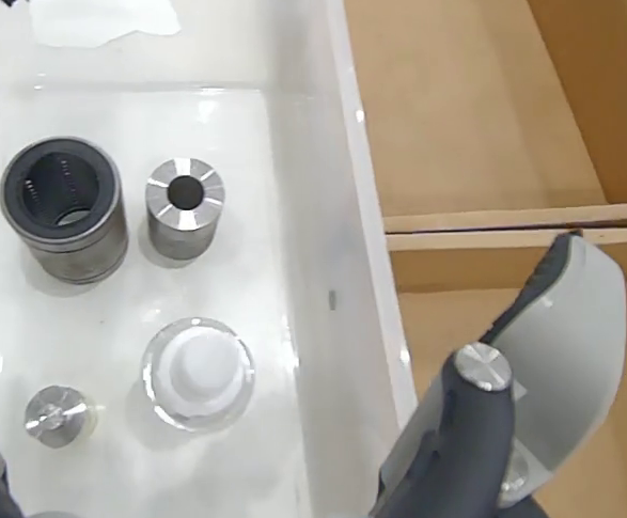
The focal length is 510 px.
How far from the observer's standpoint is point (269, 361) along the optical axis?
0.277m

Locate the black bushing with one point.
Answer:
(64, 210)

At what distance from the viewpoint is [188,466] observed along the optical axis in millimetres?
253

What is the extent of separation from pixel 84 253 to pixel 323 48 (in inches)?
5.79

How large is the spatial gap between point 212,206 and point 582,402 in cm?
17.9

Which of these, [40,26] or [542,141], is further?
[542,141]

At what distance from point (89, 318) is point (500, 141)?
0.926 feet

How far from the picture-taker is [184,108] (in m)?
0.306

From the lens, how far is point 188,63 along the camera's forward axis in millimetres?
291

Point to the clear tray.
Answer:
[347, 100]

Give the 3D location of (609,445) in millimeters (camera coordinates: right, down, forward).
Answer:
(161, 102, 310)

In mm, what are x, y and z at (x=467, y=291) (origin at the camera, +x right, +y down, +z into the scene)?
(87, 18, 315)

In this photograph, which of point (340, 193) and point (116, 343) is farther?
point (116, 343)

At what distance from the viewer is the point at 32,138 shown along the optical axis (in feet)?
0.902

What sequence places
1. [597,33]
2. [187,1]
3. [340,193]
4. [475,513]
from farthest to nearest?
1. [597,33]
2. [187,1]
3. [340,193]
4. [475,513]

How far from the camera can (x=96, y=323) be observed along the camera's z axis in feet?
0.845

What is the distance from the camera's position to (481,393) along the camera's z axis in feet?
0.284

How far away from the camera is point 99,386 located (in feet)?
0.821

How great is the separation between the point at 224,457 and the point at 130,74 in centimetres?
22.4
